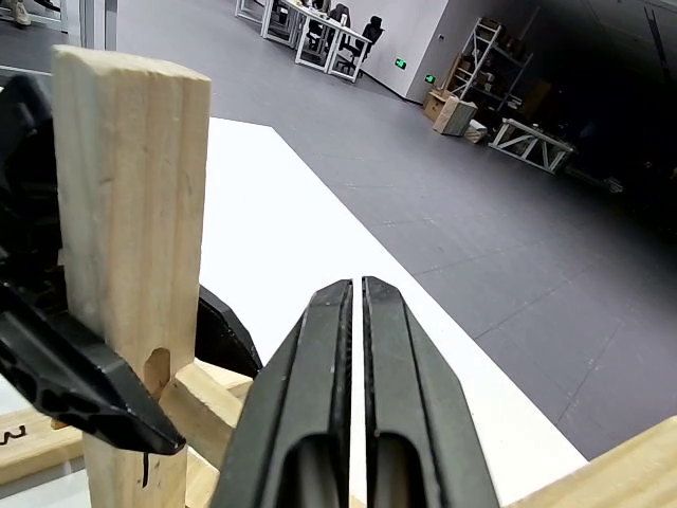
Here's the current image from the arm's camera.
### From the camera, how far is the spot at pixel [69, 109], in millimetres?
73

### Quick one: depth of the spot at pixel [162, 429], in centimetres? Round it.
9

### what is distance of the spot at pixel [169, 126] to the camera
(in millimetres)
85

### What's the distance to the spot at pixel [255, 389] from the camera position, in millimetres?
64

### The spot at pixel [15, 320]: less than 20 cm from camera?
Yes.

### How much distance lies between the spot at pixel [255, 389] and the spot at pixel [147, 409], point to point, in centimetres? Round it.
5

